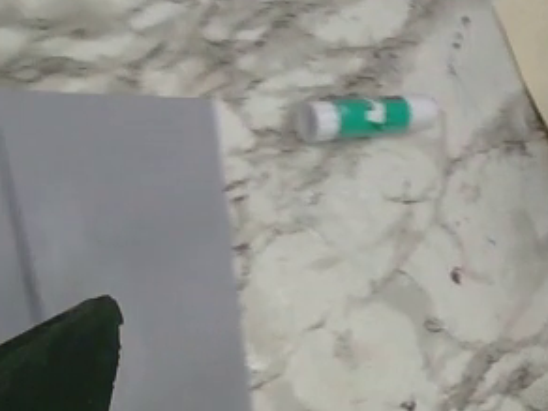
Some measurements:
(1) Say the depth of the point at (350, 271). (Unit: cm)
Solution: Approx. 37.1 centimeters.
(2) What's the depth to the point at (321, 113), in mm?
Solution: Approx. 352 millimeters.
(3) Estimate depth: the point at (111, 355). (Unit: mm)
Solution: Approx. 149 millimeters.
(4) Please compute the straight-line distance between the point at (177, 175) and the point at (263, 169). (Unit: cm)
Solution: Approx. 4.4 centimeters.
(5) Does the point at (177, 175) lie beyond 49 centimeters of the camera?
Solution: No.
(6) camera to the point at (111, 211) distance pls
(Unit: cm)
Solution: Approx. 31.2 centimeters.
